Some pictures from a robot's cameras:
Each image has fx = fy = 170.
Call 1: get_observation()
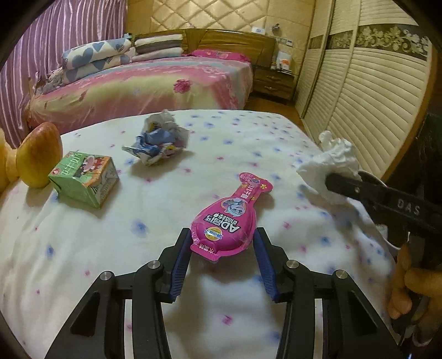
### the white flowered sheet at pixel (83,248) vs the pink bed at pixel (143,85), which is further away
the pink bed

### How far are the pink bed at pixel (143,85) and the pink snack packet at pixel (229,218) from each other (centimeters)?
~63.0 cm

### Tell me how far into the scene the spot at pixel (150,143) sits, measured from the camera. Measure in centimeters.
~18.2 cm

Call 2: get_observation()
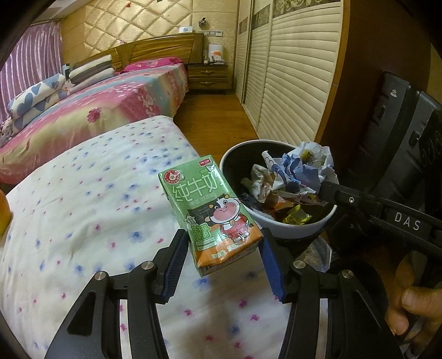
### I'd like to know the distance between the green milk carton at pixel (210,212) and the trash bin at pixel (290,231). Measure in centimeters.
~11.9 cm

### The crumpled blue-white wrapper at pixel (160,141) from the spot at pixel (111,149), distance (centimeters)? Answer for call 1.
~9.2 cm

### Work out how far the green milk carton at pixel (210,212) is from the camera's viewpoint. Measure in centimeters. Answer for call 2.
~11.5 cm

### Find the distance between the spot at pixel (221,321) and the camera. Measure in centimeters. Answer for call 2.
~10.8 cm

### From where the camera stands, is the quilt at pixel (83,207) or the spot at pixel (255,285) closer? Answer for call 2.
the spot at pixel (255,285)

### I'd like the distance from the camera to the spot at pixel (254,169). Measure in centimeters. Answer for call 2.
~32.7 cm

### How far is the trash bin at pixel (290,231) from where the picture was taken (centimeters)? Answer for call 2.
~18.9 cm

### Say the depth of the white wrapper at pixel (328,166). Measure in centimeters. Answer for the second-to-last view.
~14.6 cm

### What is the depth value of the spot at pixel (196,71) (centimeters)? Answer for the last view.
~181.3 cm

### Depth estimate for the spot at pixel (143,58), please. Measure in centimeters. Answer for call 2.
~164.9 cm

